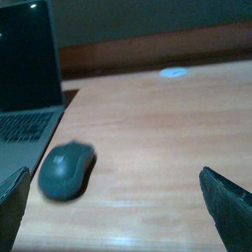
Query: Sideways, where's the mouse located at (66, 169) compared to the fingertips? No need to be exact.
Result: That's 0.04 m left.
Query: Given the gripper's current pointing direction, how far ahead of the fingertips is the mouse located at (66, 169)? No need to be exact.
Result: 0.11 m from the fingertips.
